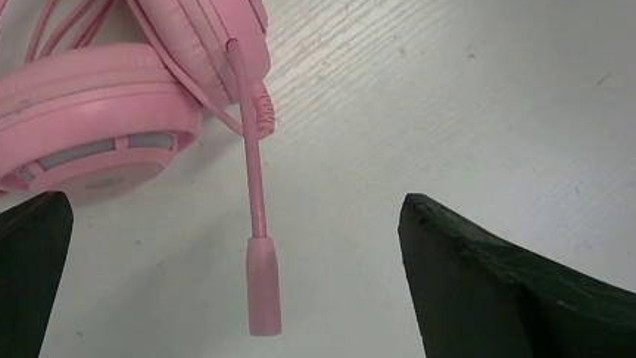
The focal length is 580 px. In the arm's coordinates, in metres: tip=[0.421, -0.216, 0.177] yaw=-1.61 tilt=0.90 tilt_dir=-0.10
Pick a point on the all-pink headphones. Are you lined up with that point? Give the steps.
All-pink headphones: at (89, 118)
Spot straight below the gripper: (222, 176)
Offset right in the image ≈ -0.052 m
Offset up in the image ≈ 0.026 m
Image right, in the arm's axes = (cos(yaw), sin(yaw)) = (cos(-1.61), sin(-1.61)) = (-0.039, -0.999)
Image up, in the arm's axes = (-sin(yaw), cos(yaw)) = (0.999, -0.039)
Move = offset right × image right + offset up × image up = -0.052 × (-0.039, -0.999) + 0.026 × (0.999, -0.039) = (0.028, 0.051) m
New position = tip + move = (0.421, -0.216) + (0.028, 0.051) = (0.449, -0.165) m
Distance to move = √(0.028² + 0.051²) = 0.058 m
Lined up (within 0.02 m)? 0.058 ≥ 0.02, so no
